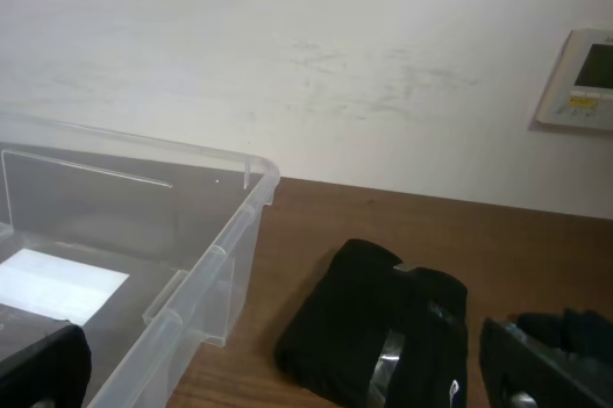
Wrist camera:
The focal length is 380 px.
What's the horizontal offset of the container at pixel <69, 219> from the tool tip in this view? Answer: 220 mm left
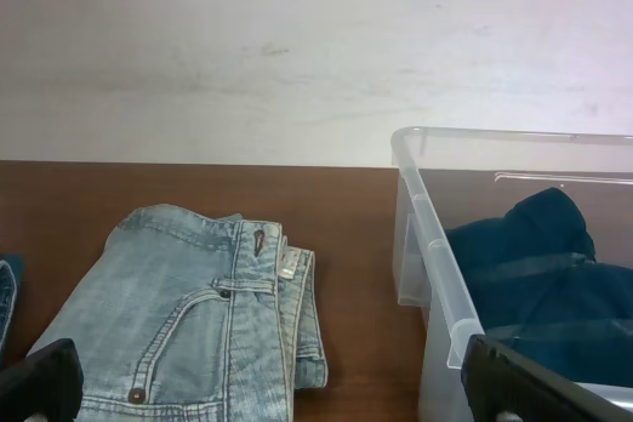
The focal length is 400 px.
What's the horizontal offset of the light blue jeans at pixel <183, 317> from the tool tip in this view? Answer: 69 mm left
